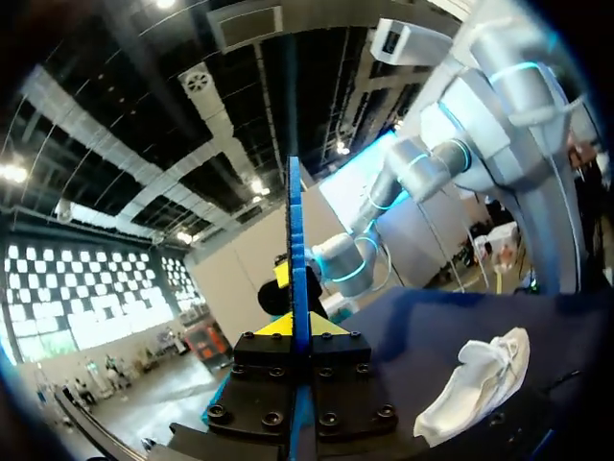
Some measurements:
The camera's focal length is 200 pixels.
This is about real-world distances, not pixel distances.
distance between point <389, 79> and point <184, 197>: 6.39 m
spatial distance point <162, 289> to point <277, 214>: 6.45 m
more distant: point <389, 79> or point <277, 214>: Point <389, 79>
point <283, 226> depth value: 2.44 m
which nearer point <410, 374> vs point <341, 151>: Point <410, 374>
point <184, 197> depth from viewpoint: 4.89 m
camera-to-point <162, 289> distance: 5.96 m
